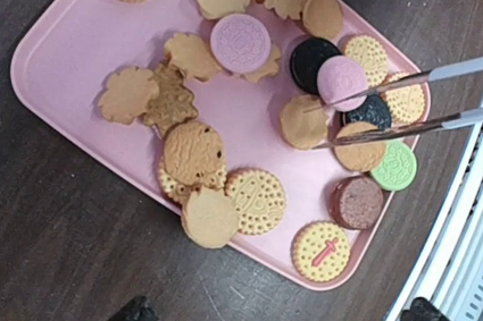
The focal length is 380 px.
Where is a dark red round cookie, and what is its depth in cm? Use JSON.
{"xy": [358, 196], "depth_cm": 29.2}
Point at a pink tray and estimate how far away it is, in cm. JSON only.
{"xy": [88, 36], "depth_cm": 25.0}
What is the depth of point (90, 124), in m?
0.243
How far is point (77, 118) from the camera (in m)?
0.241
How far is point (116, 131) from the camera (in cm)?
24.9
